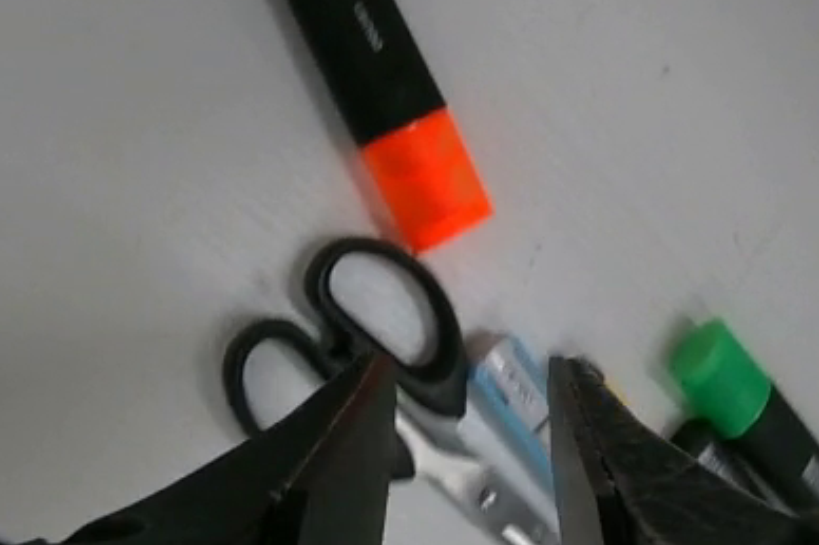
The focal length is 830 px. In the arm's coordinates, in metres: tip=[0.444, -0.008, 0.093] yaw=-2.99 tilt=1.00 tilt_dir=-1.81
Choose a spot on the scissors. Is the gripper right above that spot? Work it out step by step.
Scissors: at (440, 377)
Where the gripper would land: (330, 347)
Error right in the picture ≈ 0.029 m
Error up in the picture ≈ -0.009 m
Picture right, in the arm's axes = (cos(yaw), sin(yaw)) = (cos(-2.99), sin(-2.99)) = (-0.989, -0.151)
Picture up, in the arm's axes = (-sin(yaw), cos(yaw)) = (0.151, -0.989)
Move = error right × picture right + error up × picture up = 0.029 × (-0.989, -0.151) + (-0.009) × (0.151, -0.989) = (-0.030, 0.005) m
Goal = tip + move = (0.444, -0.008) + (-0.030, 0.005) = (0.414, -0.003) m
Distance to move = √((-0.030)² + 0.005²) = 0.030 m
Lined up (within 0.02 m)? 0.030 ≥ 0.02, so no
